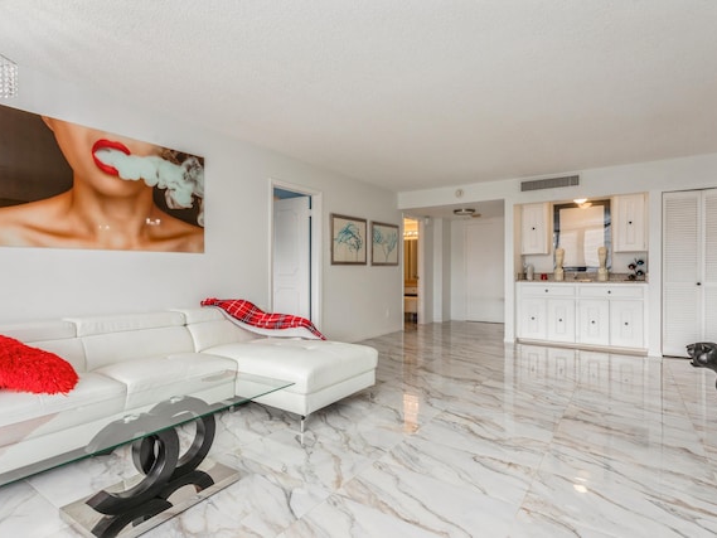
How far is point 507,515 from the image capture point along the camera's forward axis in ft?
5.57

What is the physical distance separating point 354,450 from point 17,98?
3.06m

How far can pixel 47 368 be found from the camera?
2.11m

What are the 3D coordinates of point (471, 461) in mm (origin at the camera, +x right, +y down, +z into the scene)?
(613, 1039, 2174)

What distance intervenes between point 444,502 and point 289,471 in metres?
0.79

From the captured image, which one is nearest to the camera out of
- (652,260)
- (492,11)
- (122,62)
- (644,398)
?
(492,11)

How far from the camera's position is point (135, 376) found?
2364mm

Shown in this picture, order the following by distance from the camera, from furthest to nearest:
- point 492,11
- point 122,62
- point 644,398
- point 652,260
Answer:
1. point 652,260
2. point 644,398
3. point 122,62
4. point 492,11

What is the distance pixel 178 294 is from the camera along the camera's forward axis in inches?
140

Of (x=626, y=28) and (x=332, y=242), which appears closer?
(x=626, y=28)

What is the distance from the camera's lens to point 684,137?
386cm

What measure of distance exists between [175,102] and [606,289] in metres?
5.20

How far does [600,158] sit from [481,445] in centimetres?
381

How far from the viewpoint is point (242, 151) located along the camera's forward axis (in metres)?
4.14

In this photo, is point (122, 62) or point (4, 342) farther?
point (122, 62)

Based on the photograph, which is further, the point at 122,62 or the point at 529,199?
the point at 529,199

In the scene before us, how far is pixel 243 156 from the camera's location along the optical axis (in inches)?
163

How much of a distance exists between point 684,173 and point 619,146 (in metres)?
1.11

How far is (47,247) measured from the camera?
112 inches

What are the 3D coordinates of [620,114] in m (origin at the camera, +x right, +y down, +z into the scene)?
(2.15, -1.27, 3.27)

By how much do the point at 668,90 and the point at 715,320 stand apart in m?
3.05

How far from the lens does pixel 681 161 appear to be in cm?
456

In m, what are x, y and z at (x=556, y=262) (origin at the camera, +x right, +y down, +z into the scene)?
(2.90, -0.09, 5.86)
